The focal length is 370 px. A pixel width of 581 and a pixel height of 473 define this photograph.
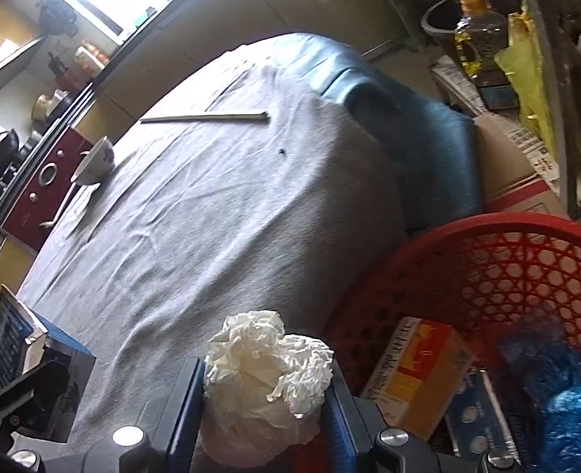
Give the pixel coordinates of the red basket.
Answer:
[546, 268]

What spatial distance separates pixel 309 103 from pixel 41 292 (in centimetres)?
60.4

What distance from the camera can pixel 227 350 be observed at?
11.2 centimetres

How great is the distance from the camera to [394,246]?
9.73 inches

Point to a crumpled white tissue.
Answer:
(269, 388)

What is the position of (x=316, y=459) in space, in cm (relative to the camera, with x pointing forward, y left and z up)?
(19.5, -1.9, -13.6)

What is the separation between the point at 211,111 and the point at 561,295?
463 millimetres

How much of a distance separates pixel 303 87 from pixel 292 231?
5.72 inches

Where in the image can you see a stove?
[40, 194]

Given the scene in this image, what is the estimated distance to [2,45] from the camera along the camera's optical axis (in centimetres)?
130.4

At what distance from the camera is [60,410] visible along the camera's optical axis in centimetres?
14.1

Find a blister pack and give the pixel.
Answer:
(477, 416)

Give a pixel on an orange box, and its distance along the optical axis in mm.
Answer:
(417, 376), 212 mm

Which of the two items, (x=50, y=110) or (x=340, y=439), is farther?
(x=50, y=110)

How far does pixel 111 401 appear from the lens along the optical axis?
0.247 m

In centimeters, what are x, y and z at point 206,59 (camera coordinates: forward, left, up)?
(146.2, 35.4, 79.7)

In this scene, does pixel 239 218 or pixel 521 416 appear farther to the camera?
pixel 239 218

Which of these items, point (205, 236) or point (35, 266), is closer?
point (205, 236)

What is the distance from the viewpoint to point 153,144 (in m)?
0.582

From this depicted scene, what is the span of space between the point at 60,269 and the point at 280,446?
60.0 centimetres

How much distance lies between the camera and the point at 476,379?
0.222 meters

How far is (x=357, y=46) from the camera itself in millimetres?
1452

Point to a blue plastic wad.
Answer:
[570, 416]
